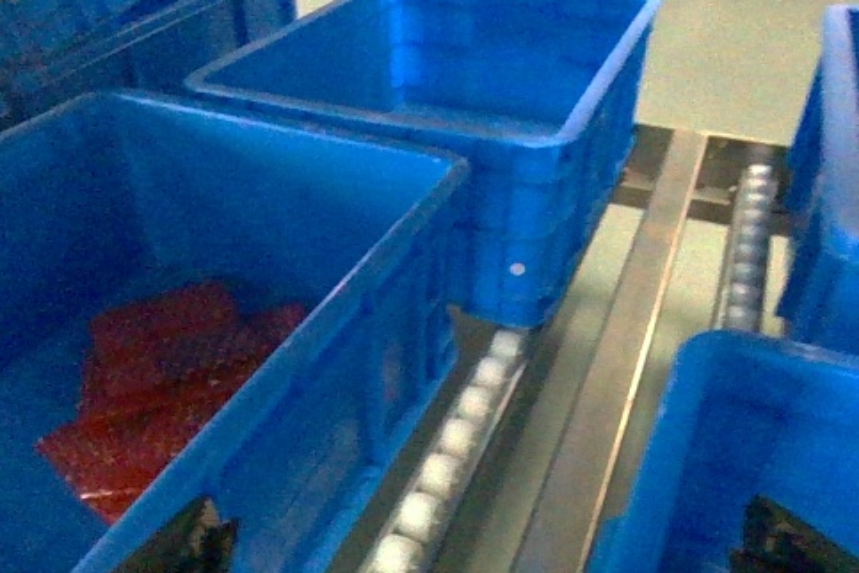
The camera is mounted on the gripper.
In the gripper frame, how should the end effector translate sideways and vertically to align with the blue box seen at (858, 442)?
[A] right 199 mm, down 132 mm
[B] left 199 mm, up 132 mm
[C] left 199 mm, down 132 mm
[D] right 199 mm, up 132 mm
A
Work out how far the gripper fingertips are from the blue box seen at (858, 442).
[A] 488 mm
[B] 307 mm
B
